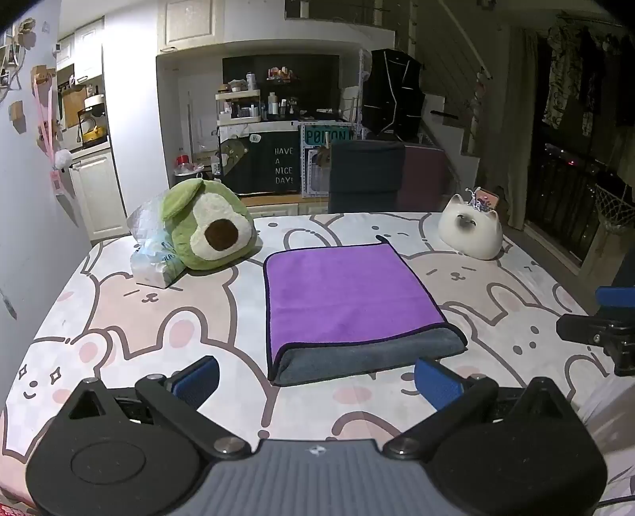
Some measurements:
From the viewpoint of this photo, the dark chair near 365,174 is one hundred thirty-five centimetres away.
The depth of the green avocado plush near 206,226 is fifty-four centimetres.
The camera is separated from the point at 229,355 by forty-one centimetres.
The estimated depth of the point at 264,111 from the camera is one hundred ninety-three centimetres.
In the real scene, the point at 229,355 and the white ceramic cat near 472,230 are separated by fifty-eight centimetres, point to point.
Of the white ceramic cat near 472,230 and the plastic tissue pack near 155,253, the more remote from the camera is the white ceramic cat.
